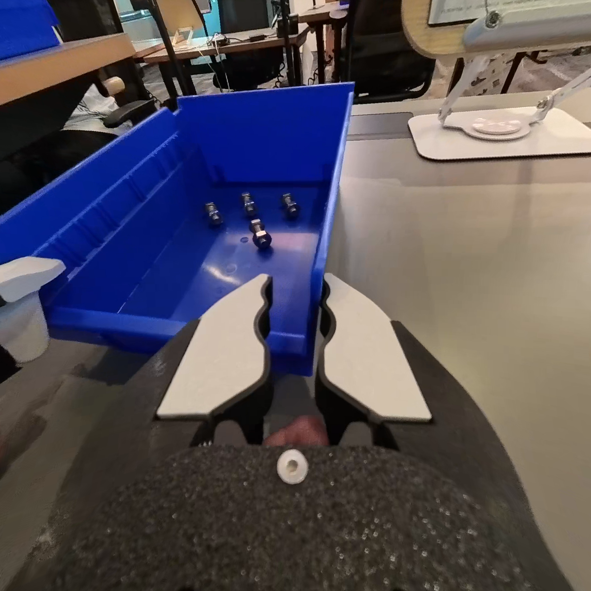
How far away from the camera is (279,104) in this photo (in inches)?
11.09

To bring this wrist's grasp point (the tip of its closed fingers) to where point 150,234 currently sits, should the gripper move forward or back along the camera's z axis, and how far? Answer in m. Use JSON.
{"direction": "forward", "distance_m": 0.122}

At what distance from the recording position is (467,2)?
23.4 cm

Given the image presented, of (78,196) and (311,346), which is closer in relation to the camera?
(311,346)

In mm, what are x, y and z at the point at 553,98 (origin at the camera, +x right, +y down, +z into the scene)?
(366, -279, 351)

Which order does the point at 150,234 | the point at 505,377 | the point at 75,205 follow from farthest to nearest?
the point at 150,234 > the point at 75,205 > the point at 505,377

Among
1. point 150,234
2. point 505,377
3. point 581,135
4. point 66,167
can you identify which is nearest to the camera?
point 505,377

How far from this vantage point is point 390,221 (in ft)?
0.905

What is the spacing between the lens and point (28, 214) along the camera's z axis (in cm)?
17.1

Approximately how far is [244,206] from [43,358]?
0.244 meters

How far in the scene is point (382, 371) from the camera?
7.4cm

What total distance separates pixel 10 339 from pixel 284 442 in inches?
6.94

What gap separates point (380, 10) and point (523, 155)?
1496mm

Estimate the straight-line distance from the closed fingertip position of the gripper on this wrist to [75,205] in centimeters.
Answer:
19.5

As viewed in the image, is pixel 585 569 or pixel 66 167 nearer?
pixel 585 569

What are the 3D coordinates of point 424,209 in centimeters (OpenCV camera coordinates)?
(14.7, -9.8, 28.2)

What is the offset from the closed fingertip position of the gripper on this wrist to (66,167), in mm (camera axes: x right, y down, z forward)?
(-740, -404, 660)

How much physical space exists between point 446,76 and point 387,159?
147.60 inches

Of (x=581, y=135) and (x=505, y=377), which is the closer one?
(x=505, y=377)

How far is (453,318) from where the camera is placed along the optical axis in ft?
0.637

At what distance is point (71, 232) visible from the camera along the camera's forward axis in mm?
195

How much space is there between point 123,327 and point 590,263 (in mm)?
362

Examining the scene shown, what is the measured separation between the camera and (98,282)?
215 mm

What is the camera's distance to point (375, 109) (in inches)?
19.43

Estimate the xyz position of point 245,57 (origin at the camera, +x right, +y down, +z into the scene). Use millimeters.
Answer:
(-398, -1890, 1971)

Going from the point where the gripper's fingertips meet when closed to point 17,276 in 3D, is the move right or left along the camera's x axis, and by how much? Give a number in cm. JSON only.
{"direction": "left", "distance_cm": 16.2}

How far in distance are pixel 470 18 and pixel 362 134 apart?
0.196 m
